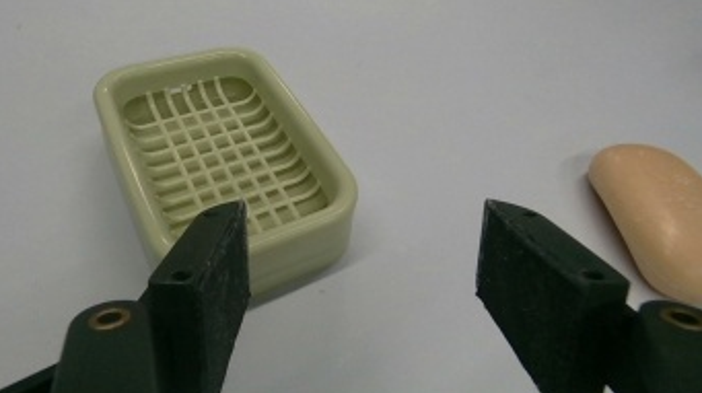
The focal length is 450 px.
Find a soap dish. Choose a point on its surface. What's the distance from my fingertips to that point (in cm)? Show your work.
Where the fingertips would meet: at (355, 237), depth ≈ 11.4 cm
Soap dish: at (215, 140), depth ≈ 20.9 cm
Forward = object depth - fingertip depth = 20.9 - 11.4 = 9.5 cm
Right of the fingertips ≈ -5.7 cm
Down from the fingertips ≈ -3.9 cm
Distance = sqrt(forward^2 + right^2 + down^2) = sqrt(9.5^2 + (-5.7)^2 + (-3.9)^2) = 11.7 cm
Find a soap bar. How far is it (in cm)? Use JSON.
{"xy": [682, 231], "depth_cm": 19.8}
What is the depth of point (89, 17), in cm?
28.8
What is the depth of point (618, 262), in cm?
21.2
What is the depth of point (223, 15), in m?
0.306
